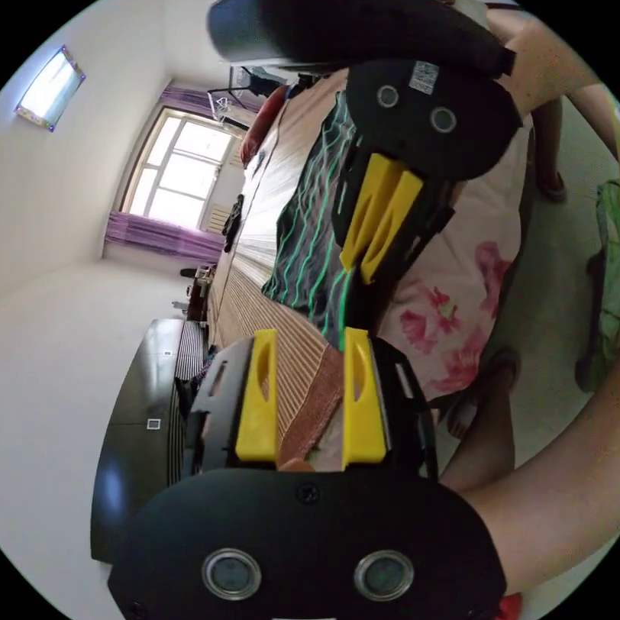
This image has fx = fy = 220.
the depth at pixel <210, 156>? 14.4 feet
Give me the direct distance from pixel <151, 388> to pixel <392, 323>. 6.5 feet
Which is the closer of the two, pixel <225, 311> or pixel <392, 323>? pixel <392, 323>
